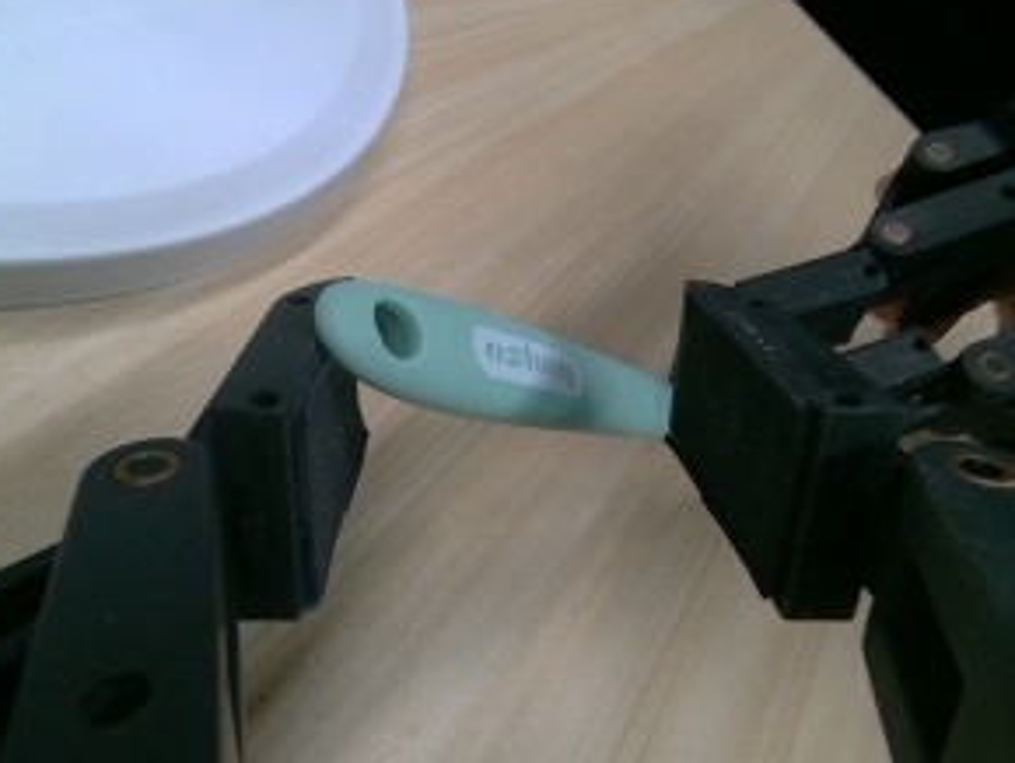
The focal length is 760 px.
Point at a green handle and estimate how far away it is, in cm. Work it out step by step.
Location: (439, 351)
Edge pixels: (477, 418), (505, 320)
Size in pixels = sqrt((505 - 477)^2 + (418 - 320)^2) = 102 px
Physical size: about 1.3 cm
Distance = focal length * physical size / size in pixels = 760 * 1.3 / 102 = 9.7 cm
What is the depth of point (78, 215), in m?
0.124
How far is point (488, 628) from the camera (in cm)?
13.8
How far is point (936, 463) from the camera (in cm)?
7.2
